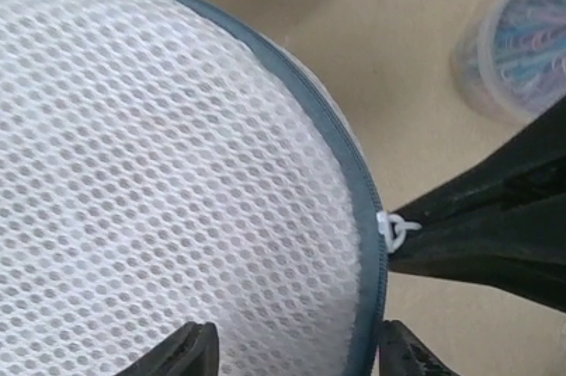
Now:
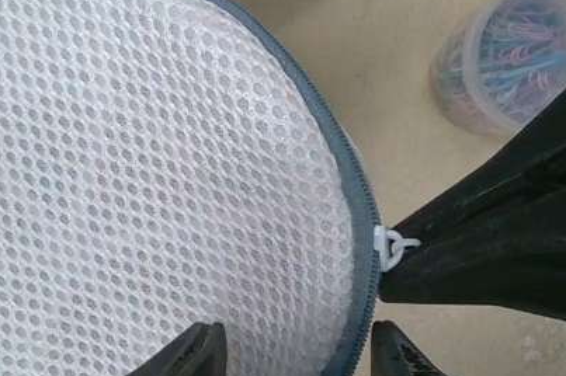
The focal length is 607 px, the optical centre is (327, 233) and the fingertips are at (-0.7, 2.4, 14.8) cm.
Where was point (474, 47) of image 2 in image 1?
[488, 38]
